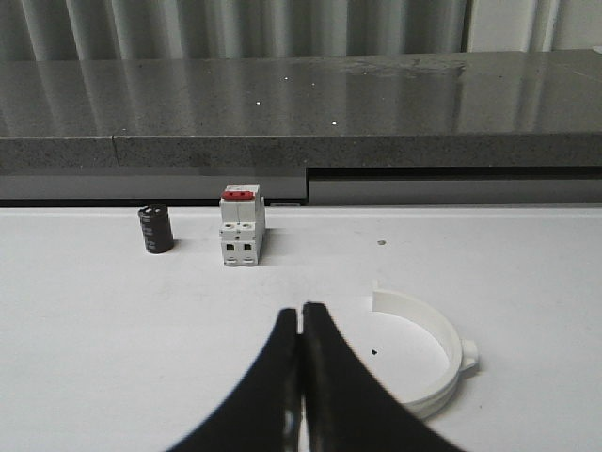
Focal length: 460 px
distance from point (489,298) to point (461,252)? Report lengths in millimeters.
76
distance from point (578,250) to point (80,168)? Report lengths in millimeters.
579
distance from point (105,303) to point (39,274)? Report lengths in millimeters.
101
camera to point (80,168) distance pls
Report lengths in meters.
0.587
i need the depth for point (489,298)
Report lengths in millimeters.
415
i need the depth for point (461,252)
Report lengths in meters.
0.483
